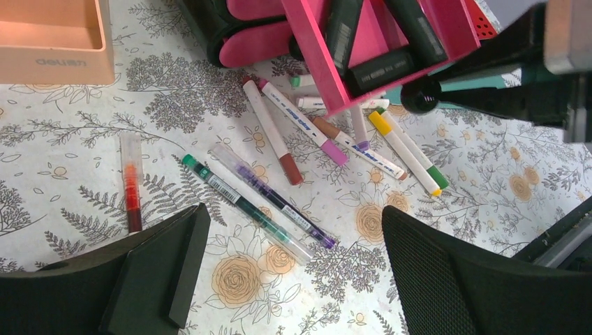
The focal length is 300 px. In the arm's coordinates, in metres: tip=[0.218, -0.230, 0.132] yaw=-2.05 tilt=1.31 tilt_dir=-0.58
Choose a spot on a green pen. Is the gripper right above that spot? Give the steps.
Green pen: at (276, 233)
Where the gripper would land: (242, 247)
Gap right in the image ≈ 0.028 m
Gap up in the image ≈ 0.013 m
Image right, in the arm's axes = (cos(yaw), sin(yaw)) = (cos(-2.05), sin(-2.05)) = (-0.461, -0.887)
Image up, in the arm's axes = (-sin(yaw), cos(yaw)) = (0.887, -0.461)
Move = gap right * image right + gap up * image up = 0.028 * (-0.461, -0.887) + 0.013 * (0.887, -0.461) = (-0.001, -0.031) m
Target = tip + move = (0.218, -0.230) + (-0.001, -0.031) = (0.217, -0.261) m
Distance to move = sqrt((-0.001)^2 + (-0.031)^2) = 0.031 m
Lined up (within 0.02 m)? 0.031 >= 0.02, so no
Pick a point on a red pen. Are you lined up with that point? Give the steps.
Red pen: at (130, 141)
Where the gripper would land: (242, 247)
Gap right in the image ≈ -0.102 m
Gap up in the image ≈ 0.079 m
Image right, in the arm's axes = (cos(yaw), sin(yaw)) = (cos(-2.05), sin(-2.05)) = (-0.461, -0.887)
Image up, in the arm's axes = (-sin(yaw), cos(yaw)) = (0.887, -0.461)
Move = gap right * image right + gap up * image up = -0.102 * (-0.461, -0.887) + 0.079 * (0.887, -0.461) = (0.117, 0.054) m
Target = tip + move = (0.218, -0.230) + (0.117, 0.054) = (0.335, -0.176) m
Distance to move = sqrt(0.117^2 + 0.054^2) = 0.129 m
Lined up (within 0.02 m)? 0.129 >= 0.02, so no
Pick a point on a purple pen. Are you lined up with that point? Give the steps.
Purple pen: at (231, 160)
Where the gripper would land: (242, 247)
Gap right in the image ≈ -0.018 m
Gap up in the image ≈ 0.075 m
Image right, in the arm's axes = (cos(yaw), sin(yaw)) = (cos(-2.05), sin(-2.05)) = (-0.461, -0.887)
Image up, in the arm's axes = (-sin(yaw), cos(yaw)) = (0.887, -0.461)
Move = gap right * image right + gap up * image up = -0.018 * (-0.461, -0.887) + 0.075 * (0.887, -0.461) = (0.075, -0.019) m
Target = tip + move = (0.218, -0.230) + (0.075, -0.019) = (0.293, -0.249) m
Distance to move = sqrt(0.075^2 + (-0.019)^2) = 0.077 m
Lined up (within 0.02 m)? 0.077 >= 0.02, so no
